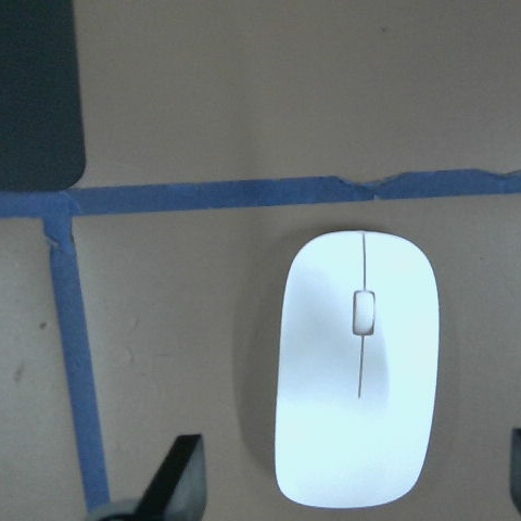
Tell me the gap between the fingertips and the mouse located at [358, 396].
3.8cm
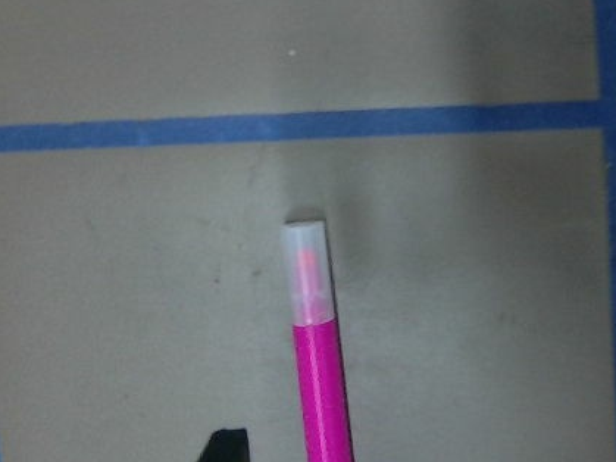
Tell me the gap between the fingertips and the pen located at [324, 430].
8.8cm
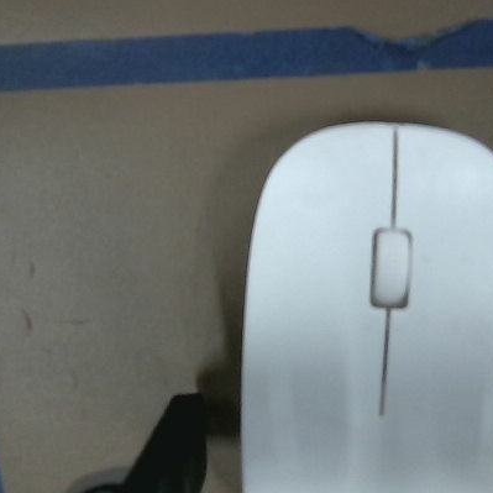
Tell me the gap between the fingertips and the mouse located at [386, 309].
4.4cm
